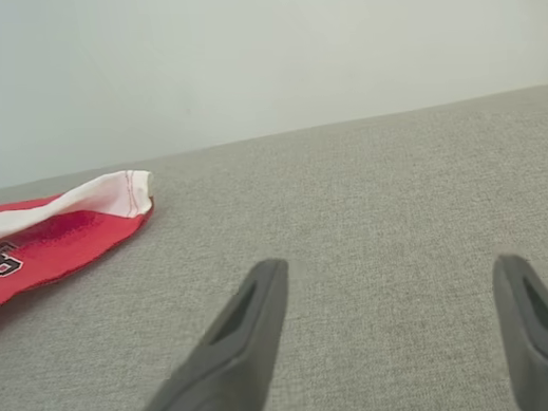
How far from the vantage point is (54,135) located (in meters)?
0.652

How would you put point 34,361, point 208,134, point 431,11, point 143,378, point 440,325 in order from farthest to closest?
point 208,134 → point 431,11 → point 34,361 → point 143,378 → point 440,325

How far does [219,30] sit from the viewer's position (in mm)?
579

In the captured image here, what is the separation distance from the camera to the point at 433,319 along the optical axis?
0.211 m

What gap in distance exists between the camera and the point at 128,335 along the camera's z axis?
10.21 inches

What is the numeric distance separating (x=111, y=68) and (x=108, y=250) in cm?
33.7

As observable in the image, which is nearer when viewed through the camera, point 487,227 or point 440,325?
point 440,325

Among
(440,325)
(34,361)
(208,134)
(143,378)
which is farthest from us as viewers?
(208,134)

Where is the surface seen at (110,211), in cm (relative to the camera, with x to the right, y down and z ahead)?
(-9.7, 0.5, 35.3)

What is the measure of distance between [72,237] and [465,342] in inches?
9.59

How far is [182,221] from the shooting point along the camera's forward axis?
0.341 meters

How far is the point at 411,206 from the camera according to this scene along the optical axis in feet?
0.943

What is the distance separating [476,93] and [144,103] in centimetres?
36.7

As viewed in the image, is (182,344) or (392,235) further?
(392,235)

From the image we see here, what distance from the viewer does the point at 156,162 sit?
46.4 centimetres

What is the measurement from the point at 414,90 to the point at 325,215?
13.07 inches

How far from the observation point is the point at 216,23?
0.577m

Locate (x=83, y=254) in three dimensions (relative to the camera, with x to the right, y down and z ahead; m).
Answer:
(-0.103, 0.028, 0.322)

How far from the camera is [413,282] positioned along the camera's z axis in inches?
9.19

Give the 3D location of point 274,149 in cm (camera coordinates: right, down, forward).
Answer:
(0.2, -4.3, 42.3)

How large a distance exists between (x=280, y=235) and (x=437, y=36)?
0.363m

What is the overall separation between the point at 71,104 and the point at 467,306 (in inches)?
21.02

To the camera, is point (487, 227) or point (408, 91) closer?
point (487, 227)
